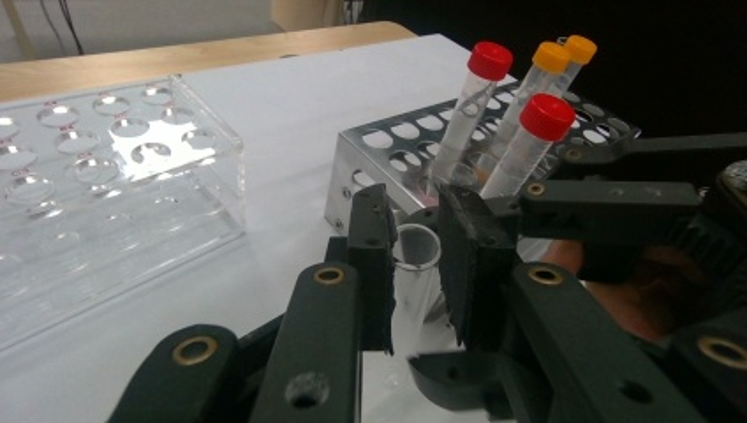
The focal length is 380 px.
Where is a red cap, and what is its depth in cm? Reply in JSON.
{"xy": [490, 59], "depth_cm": 19.2}
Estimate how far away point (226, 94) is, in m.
0.36
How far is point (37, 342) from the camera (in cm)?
18.1
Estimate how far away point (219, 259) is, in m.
0.23
